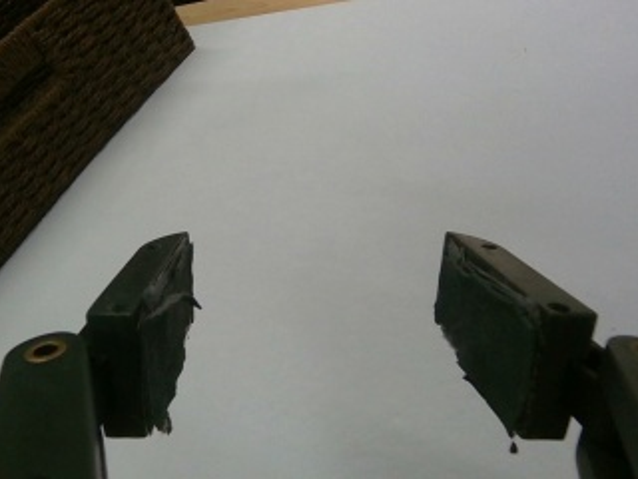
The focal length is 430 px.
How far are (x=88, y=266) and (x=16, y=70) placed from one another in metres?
0.171

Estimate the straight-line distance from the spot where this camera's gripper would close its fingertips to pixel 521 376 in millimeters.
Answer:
53

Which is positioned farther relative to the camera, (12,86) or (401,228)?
(12,86)

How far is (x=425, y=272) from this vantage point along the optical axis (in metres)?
0.220

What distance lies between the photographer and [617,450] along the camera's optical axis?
6.8 centimetres

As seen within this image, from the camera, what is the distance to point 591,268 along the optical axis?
0.644 feet

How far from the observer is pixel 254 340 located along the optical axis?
0.751 feet

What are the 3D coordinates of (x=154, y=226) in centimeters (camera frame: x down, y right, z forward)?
(-1.0, -12.2, 31.2)

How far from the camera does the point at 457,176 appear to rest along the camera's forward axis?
247mm

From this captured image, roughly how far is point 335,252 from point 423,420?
0.320ft

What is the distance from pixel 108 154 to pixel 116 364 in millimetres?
378

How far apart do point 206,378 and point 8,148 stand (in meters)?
0.268

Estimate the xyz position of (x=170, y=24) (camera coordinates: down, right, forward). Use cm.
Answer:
(-21.9, -15.2, 42.9)

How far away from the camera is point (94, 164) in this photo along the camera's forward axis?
1.287 feet

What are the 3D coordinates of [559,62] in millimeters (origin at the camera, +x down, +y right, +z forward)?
(-105, 142, 271)

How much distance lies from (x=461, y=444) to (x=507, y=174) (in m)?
0.137

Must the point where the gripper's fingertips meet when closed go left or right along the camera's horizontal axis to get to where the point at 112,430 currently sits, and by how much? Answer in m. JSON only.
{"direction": "left", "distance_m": 0.034}

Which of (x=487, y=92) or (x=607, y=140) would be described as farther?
(x=487, y=92)

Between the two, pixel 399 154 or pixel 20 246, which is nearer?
pixel 399 154

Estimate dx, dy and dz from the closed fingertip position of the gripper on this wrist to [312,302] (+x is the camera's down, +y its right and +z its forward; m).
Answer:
(0.027, -0.002, 0.118)

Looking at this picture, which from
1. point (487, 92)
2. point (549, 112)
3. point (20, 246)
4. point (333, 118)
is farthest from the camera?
point (20, 246)

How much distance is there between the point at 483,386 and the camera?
90 millimetres

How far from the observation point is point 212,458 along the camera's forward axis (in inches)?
7.87

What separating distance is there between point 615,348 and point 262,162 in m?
0.266

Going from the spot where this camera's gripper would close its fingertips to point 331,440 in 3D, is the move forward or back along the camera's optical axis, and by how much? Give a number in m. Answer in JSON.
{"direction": "forward", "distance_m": 0.076}

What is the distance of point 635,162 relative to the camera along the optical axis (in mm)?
218

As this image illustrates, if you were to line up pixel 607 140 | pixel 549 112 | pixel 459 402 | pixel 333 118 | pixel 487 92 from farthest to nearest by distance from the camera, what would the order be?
pixel 333 118 → pixel 487 92 → pixel 549 112 → pixel 607 140 → pixel 459 402
